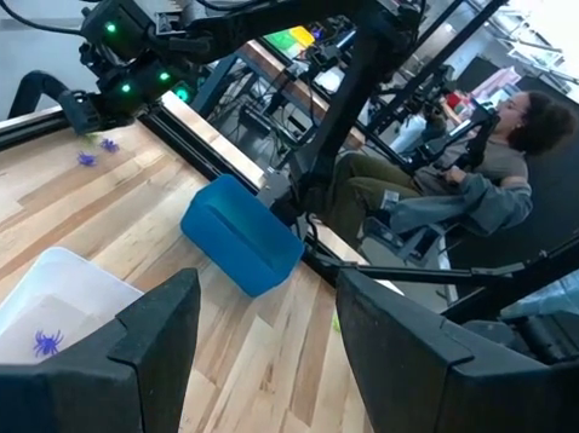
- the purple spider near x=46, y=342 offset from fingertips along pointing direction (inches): 8.7
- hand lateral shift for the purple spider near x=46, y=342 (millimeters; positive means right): -197
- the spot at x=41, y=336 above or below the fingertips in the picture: below
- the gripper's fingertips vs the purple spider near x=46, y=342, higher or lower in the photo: higher
